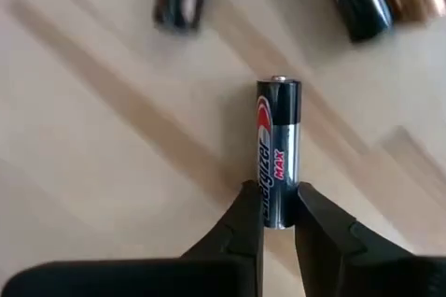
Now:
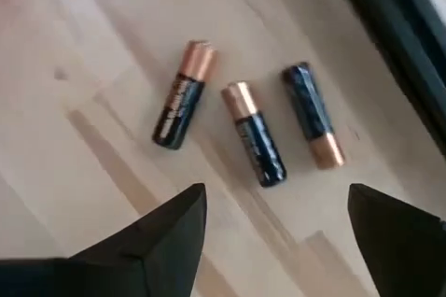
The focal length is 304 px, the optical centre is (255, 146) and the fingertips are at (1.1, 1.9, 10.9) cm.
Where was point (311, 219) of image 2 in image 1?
[388, 112]
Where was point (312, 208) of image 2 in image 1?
[389, 94]
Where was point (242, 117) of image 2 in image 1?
out of view
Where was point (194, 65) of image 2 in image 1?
out of view
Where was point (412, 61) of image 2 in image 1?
out of view
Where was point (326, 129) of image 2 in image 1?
out of view
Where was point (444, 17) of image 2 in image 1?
out of view
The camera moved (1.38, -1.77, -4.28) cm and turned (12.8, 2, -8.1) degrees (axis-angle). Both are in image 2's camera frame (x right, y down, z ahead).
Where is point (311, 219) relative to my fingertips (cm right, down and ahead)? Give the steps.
Match in image 1: (388, 112)
Lens distortion: small
Corrected for the turn = (388, 112) rotated by (-12.8, -2, 8.1) degrees = (375, 198)
Parallax in x = 375 - 311 = 64 px
Pixels from centre = 375 - 255 = 120 px
Depth = (focal length * move right - pixels from centre * move ahead) / parallax = (304 * 1.38 - 120 * (-4.28)) / 64 = (419.52 - (-513.6)) / 64 = 933.12 / 64 = 14.6 cm
Right of the camera = (x - centre x) * depth / focal length = (311 - 255) * 14.6 / 304 = 2.7 cm
Down from the camera = (y - centre y) * depth / focal length = (219 - 146) * 14.6 / 304 = 3.5 cm
Offset = (right, down, depth) - fingertips = (2.7, 3.5, 14.6) - (1.1, 1.9, 10.9) = (1.6, 1.6, 3.7) cm
Between the fingers? no
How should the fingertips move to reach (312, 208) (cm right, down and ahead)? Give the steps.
Match in image 1: (389, 94)
Lens distortion: small
Corrected for the turn = (389, 94) rotated by (-12.8, -2, 8.1) degrees = (377, 181)
Parallax in x = 377 - 312 = 65 px
Pixels from centre = 377 - 255 = 122 px
Depth = (focal length * move right - pixels from centre * move ahead) / parallax = (304 * 1.38 - 122 * (-4.28)) / 65 = (419.52 - (-522.16)) / 65 = 941.68 / 65 = 14.5 cm
Right of the camera = (x - centre x) * depth / focal length = (312 - 255) * 14.5 / 304 = 2.7 cm
Down from the camera = (y - centre y) * depth / focal length = (208 - 146) * 14.5 / 304 = 3.0 cm
Offset = (right, down, depth) - fingertips = (2.7, 3.0, 14.5) - (1.1, 1.9, 10.9) = (1.6, 1.1, 3.6) cm
Between the fingers? no
